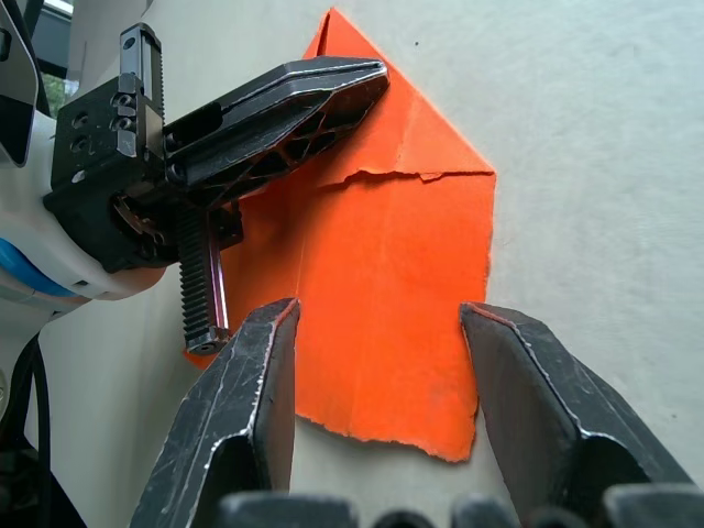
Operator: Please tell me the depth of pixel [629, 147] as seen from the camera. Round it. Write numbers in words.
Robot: nine centimetres
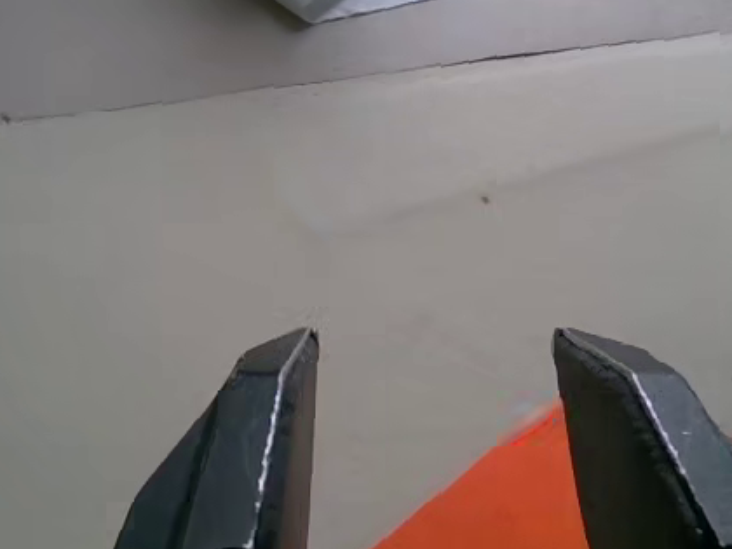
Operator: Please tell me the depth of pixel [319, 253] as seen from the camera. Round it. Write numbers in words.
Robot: nineteen centimetres
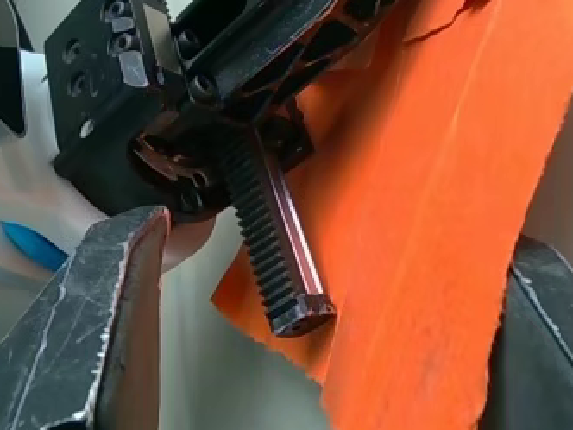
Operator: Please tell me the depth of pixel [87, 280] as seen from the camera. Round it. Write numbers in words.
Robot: seven centimetres
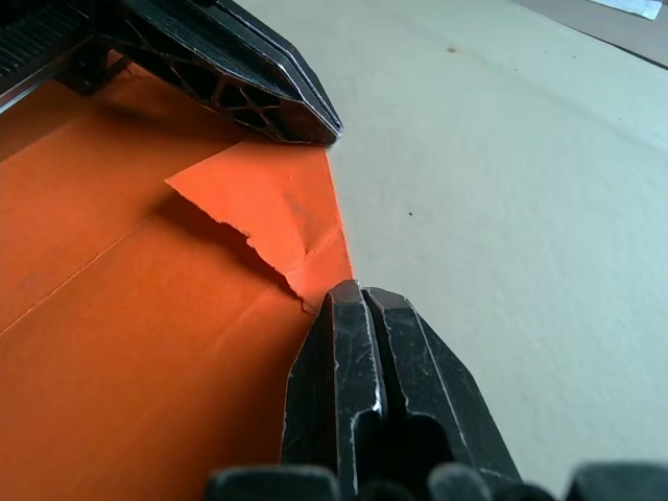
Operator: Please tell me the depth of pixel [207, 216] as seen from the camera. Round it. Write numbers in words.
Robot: eleven centimetres
